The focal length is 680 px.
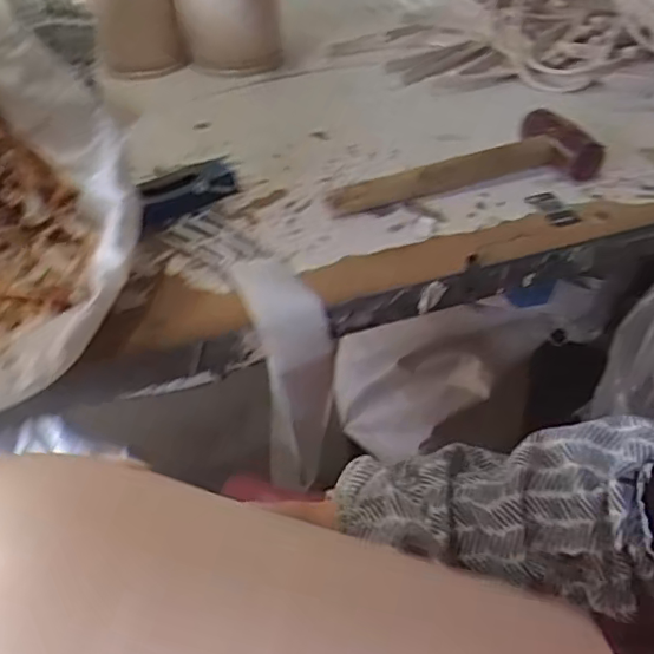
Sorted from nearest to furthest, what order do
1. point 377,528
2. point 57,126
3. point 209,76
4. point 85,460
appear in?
point 85,460 → point 377,528 → point 57,126 → point 209,76

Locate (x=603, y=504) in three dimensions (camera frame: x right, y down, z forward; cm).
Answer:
(16.7, 10.7, 40.7)

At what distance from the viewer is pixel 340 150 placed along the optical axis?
77.4cm

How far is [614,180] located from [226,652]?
0.65 metres

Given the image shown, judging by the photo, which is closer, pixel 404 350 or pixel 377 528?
pixel 377 528

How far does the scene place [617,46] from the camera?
36.62 inches

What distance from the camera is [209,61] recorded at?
3.714 ft

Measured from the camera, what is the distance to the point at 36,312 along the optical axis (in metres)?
0.54

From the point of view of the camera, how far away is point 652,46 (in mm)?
905

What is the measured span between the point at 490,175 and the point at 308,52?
43.6cm

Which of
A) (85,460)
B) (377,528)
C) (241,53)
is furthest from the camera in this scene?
(241,53)

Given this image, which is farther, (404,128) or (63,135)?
(404,128)

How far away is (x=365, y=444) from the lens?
1202mm

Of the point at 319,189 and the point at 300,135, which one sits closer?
the point at 319,189

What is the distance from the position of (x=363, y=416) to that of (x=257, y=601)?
930 mm

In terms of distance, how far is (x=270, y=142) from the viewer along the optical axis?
39.44 inches

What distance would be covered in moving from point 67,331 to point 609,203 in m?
0.54

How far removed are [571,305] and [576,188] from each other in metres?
0.41

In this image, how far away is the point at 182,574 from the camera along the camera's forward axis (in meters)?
0.27

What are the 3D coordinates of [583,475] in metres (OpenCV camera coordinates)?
(0.157, 0.091, 0.413)

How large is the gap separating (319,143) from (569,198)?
0.960ft

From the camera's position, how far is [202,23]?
1038mm

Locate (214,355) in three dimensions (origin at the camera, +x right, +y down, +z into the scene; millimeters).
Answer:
(-97, 25, 579)
